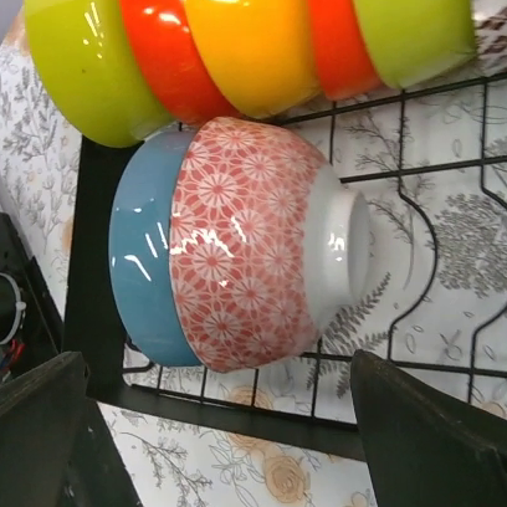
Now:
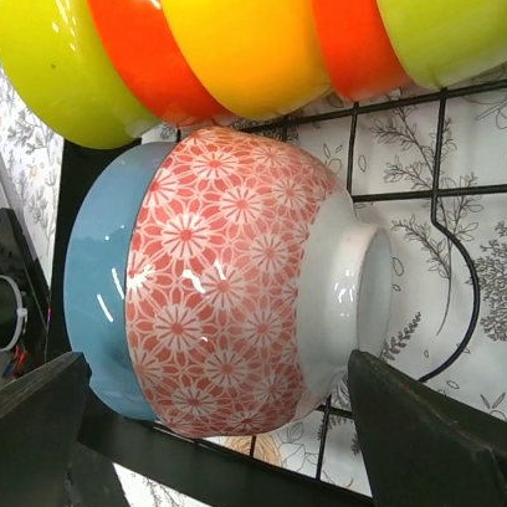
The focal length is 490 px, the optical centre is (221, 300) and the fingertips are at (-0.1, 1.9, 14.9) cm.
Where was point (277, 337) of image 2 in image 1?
[289, 268]
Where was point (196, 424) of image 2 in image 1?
[221, 349]
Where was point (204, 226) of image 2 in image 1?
[231, 182]
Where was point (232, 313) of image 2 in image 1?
[256, 247]
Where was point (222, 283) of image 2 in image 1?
[248, 224]
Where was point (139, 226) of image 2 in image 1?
[180, 184]
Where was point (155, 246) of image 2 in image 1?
[193, 198]
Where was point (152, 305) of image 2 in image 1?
[191, 243]
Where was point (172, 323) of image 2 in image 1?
[207, 257]
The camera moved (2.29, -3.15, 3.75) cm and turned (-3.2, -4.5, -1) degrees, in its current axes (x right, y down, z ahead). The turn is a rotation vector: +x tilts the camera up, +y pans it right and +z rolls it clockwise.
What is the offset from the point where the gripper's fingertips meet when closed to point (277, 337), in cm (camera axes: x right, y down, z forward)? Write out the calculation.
Same point in image 1: (289, 268)
Lens distortion: small
Corrected for the turn = (289, 268) rotated by (3.2, 4.5, 1) degrees = (330, 241)
Parallax in y = 241 - 337 = -96 px
Pixels from centre = 241 - 300 = -59 px
Depth = (focal length · move down - pixels from centre · move ahead) / parallax = (490 · (-3.15) - (-59) · 3.75) / (-96) = (-1543.5 - (-221.25)) / (-96) = -1322.25 / (-96) = 13.8 cm
Right of the camera = (x - centre x) · depth / focal length = (277 - 221) · 13.8 / 490 = 1.6 cm
Down from the camera = (y - centre y) · depth / focal length = (337 - 300) · 13.8 / 490 = 1.0 cm
Offset = (right, down, depth) - fingertips = (1.6, 1.0, 13.8) - (-0.1, 1.9, 14.9) = (1.7, -0.9, -1.1) cm
Would the fingertips close on that exact spot? maybe
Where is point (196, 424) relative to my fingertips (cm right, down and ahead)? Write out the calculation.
Same point in image 1: (221, 349)
Lens distortion: small
Corrected for the turn = (221, 349) rotated by (3.2, 4.5, 1) degrees = (259, 322)
Parallax in y = 322 - 424 = -102 px
Pixels from centre = 322 - 300 = 22 px
Depth = (focal length · move down - pixels from centre · move ahead) / parallax = (490 · (-3.15) - 22 · 3.75) / (-102) = (-1543.5 - 82.5) / (-102) = -1626 / (-102) = 15.9 cm
Right of the camera = (x - centre x) · depth / focal length = (196 - 221) · 15.9 / 490 = -0.8 cm
Down from the camera = (y - centre y) · depth / focal length = (424 - 300) · 15.9 / 490 = 4.0 cm
Offset = (right, down, depth) - fingertips = (-0.8, 4.0, 15.9) - (-0.1, 1.9, 14.9) = (-0.7, 2.1, 1.0) cm
Would the fingertips close on that exact spot? no
